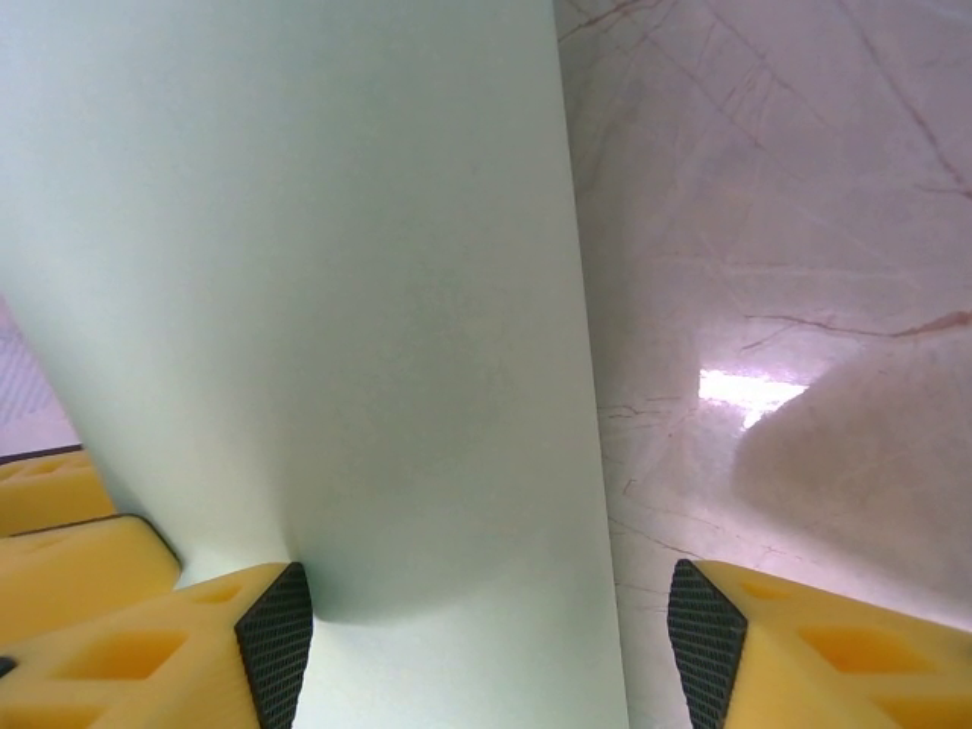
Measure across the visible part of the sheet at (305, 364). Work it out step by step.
Actual size ≈ 9.4 cm
Opposite edges: (40, 364), (591, 364)
Size in the image = 591 - 40 = 551 px
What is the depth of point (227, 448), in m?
0.098
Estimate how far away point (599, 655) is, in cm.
12.6
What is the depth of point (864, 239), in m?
0.073
